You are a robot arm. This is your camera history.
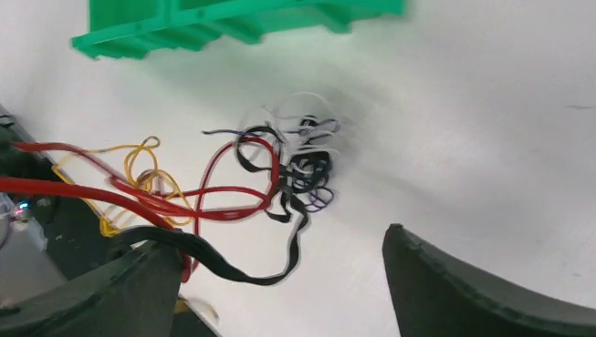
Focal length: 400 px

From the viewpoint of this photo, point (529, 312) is 0.07 meters away.
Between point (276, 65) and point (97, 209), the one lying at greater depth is point (97, 209).
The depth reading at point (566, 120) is 0.26 meters.
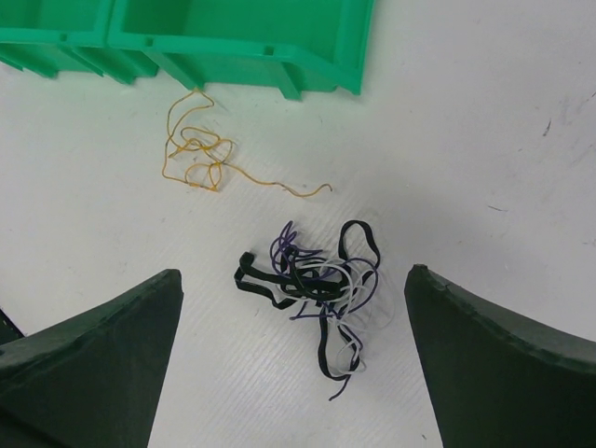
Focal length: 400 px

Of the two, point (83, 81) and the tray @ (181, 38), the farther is point (83, 81).
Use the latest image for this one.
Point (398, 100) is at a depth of 0.32 meters.
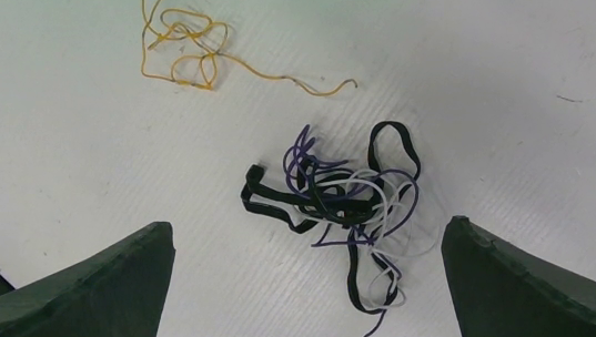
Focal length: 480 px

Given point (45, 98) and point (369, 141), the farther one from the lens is point (45, 98).
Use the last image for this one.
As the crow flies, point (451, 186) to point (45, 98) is 0.30 meters.
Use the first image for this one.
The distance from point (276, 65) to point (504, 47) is 0.19 meters.
